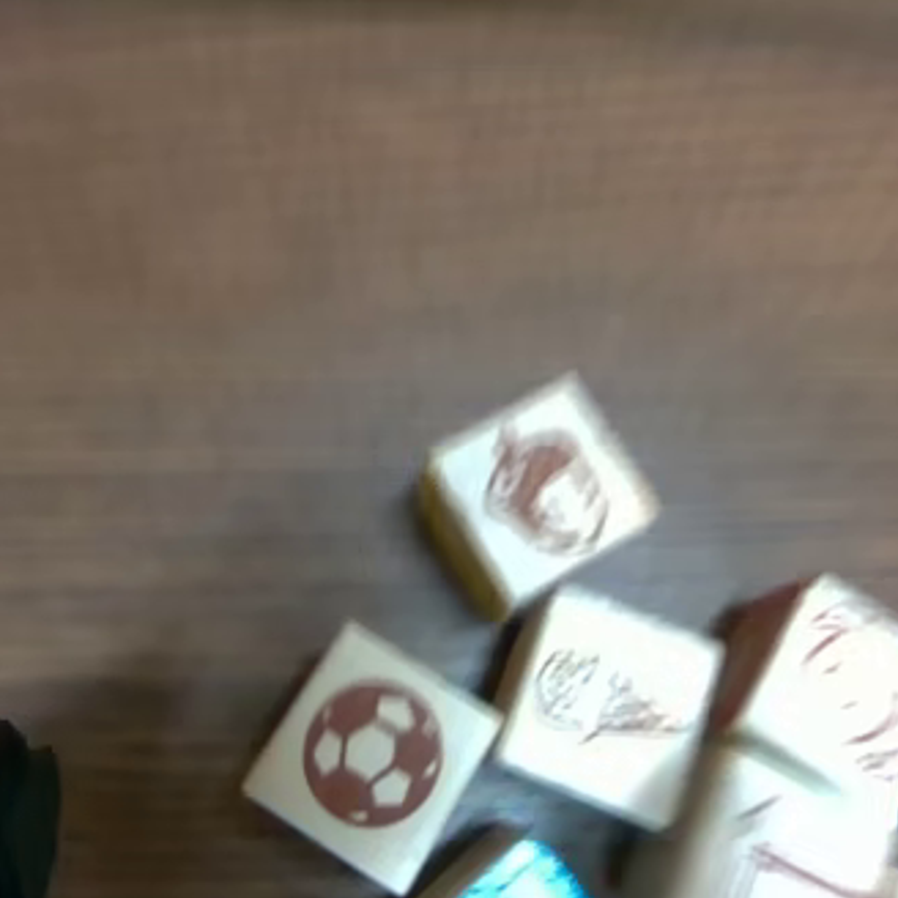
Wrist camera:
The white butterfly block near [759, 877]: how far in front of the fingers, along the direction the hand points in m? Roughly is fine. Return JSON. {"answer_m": 0.02}
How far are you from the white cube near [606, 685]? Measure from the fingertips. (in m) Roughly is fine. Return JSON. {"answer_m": 0.05}
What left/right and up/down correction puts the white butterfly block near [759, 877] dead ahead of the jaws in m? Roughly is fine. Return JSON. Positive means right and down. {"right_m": 0.05, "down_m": 0.05}
